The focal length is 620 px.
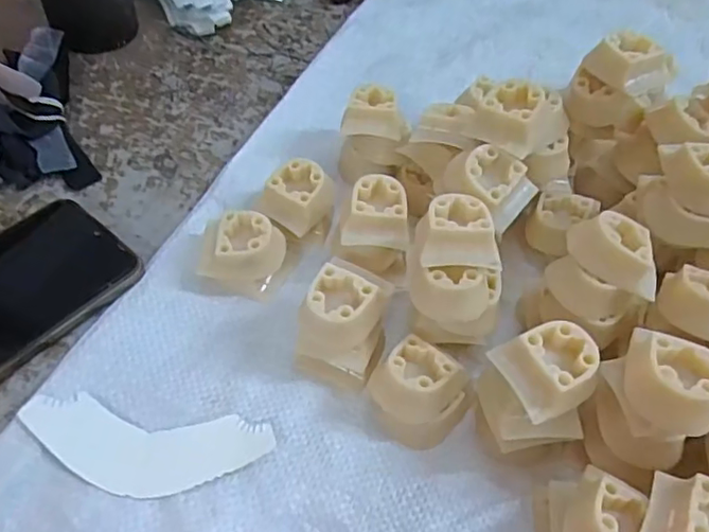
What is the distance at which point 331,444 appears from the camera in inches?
11.82

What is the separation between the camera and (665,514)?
242 mm

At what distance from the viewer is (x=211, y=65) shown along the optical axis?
1.558 feet

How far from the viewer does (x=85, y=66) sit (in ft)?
1.52

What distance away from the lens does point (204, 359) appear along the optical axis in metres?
0.32

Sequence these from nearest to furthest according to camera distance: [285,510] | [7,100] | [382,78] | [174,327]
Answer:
[285,510] < [174,327] < [7,100] < [382,78]

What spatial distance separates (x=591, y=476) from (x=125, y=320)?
24.1 cm

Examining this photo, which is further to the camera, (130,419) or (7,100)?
(7,100)

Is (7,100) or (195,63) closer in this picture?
(7,100)

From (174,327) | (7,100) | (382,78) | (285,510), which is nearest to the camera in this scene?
(285,510)

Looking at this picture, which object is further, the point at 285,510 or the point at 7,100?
the point at 7,100

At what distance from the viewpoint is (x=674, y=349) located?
10.36 inches

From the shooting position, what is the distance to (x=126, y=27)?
1.560ft

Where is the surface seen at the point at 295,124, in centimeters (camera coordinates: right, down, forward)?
(-4.1, -9.9, 43.1)

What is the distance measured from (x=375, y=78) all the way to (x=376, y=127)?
0.09 meters

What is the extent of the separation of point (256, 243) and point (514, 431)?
0.531ft

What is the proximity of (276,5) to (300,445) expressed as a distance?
0.39 meters

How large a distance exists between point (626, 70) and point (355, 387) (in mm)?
225

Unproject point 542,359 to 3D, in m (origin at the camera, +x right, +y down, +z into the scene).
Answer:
(0.082, 0.041, 0.269)

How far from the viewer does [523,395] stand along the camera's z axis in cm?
27.0

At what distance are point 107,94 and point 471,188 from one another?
0.917 ft

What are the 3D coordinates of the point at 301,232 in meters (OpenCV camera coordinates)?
(-0.031, -0.020, 0.362)

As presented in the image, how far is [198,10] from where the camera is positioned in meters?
0.48
